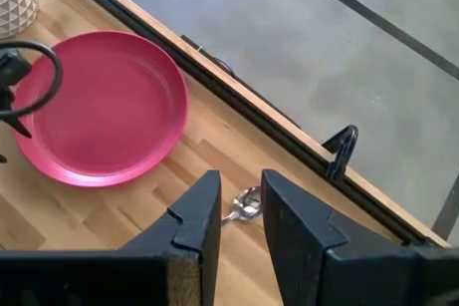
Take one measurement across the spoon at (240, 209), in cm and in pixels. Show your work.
Real size ~ 3.8 cm
Opposite edges: (238, 194), (243, 220)
Size in the image = sqrt((243 - 238)**2 + (220 - 194)**2) = 26 px
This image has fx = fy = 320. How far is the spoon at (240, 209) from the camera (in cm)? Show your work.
Depth = focal length * real size / size in the image = 320 * 3.8 / 26 = 46.8 cm
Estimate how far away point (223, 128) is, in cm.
51.4
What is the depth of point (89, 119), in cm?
49.6
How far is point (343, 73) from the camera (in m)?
1.598
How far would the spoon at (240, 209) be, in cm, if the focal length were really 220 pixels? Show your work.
Depth = focal length * real size / size in the image = 220 * 3.8 / 26 = 32.2 cm
